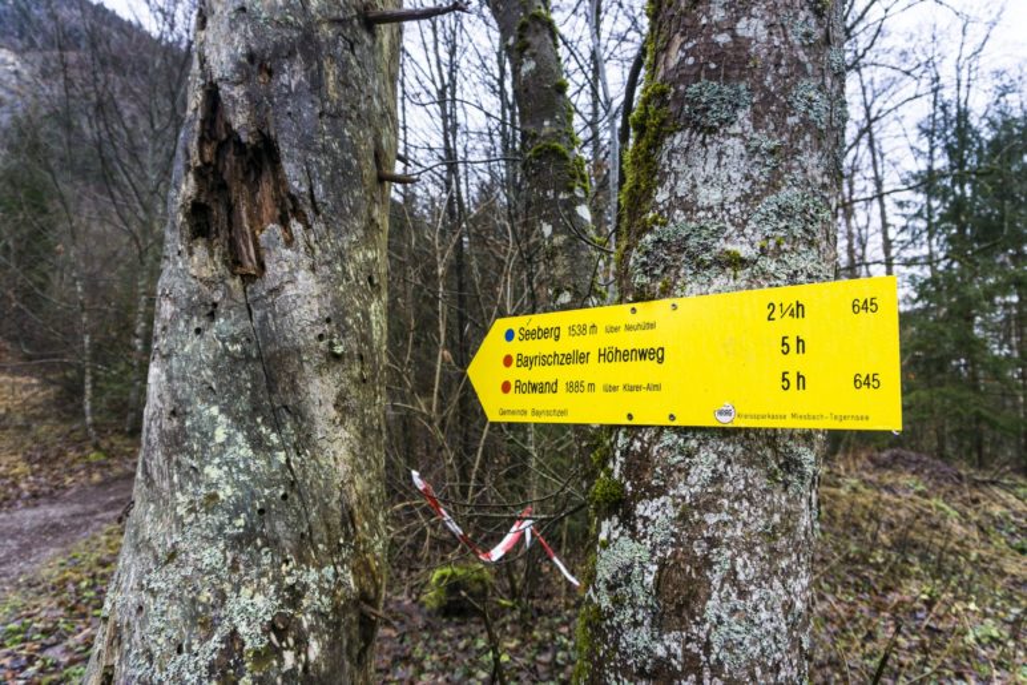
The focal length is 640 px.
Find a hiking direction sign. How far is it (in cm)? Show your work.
Location: (703, 361)
Opposite edges: (471, 373), (898, 353)
Span in the image = √((898 − 471)² + (373 − 353)²) = 427 px
True span ≈ 56.0 cm
Distance = focal length × true span ÷ span in the image = 640 × 56.0 ÷ 427 = 83.9 cm
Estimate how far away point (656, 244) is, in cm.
88.4
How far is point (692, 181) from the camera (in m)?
0.869
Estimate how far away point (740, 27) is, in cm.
87.7
